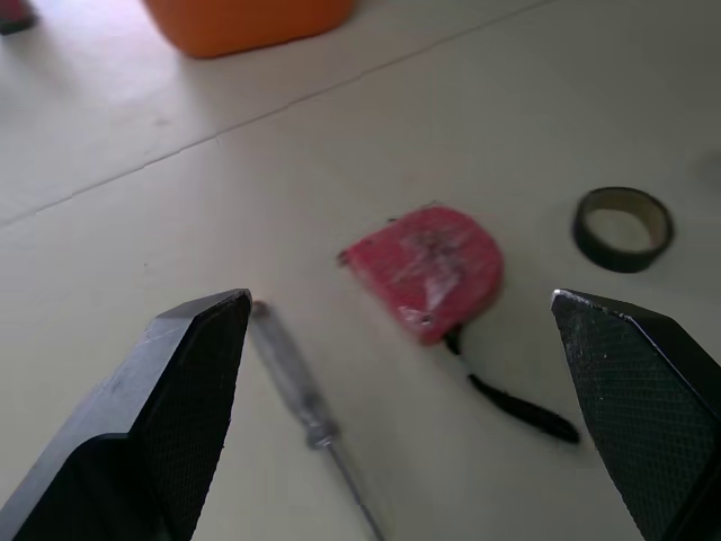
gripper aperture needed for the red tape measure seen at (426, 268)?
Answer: Approximately 0.056 meters.
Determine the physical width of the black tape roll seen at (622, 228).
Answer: Approximately 0.043 meters.
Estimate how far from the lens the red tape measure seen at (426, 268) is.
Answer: Approximately 0.189 meters.
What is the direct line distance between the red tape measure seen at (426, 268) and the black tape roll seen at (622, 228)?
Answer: Approximately 0.099 meters.
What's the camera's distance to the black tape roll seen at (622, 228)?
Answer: Approximately 0.206 meters.
